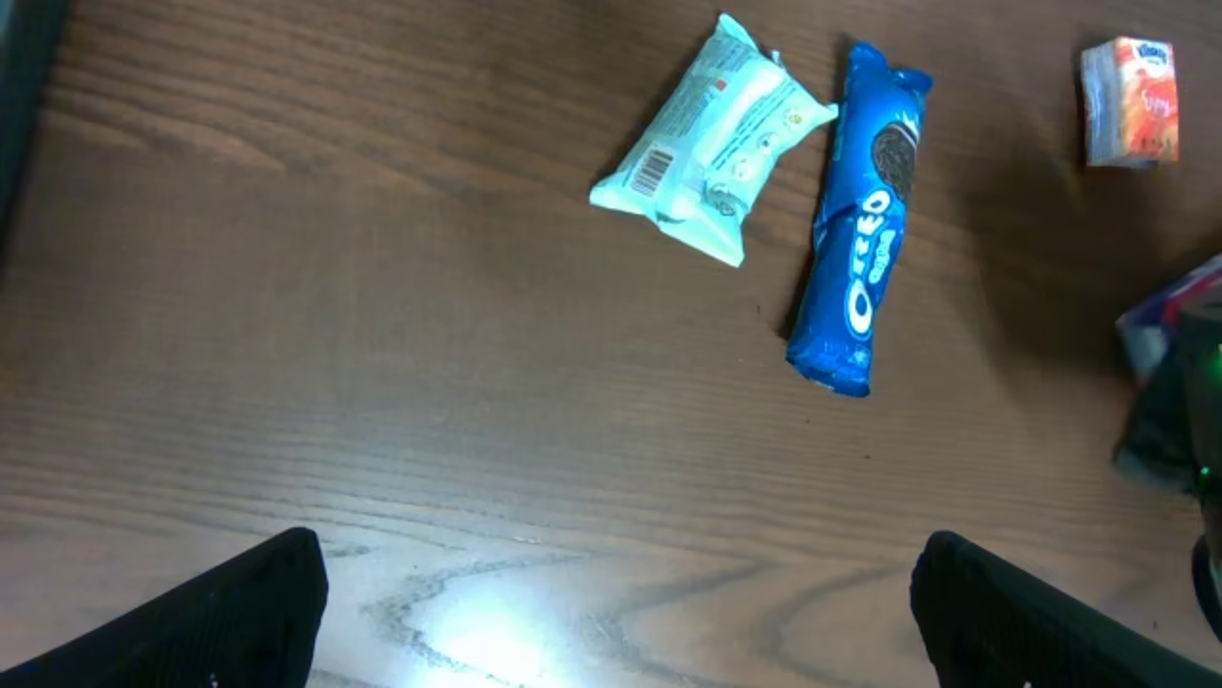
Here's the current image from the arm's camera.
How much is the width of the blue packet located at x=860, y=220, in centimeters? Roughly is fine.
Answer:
4 cm
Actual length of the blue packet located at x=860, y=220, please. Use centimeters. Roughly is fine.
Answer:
18 cm
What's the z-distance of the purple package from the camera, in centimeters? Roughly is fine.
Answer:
39 cm
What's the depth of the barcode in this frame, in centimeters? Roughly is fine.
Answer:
31 cm
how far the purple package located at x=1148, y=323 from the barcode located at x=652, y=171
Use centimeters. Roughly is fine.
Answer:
34 cm
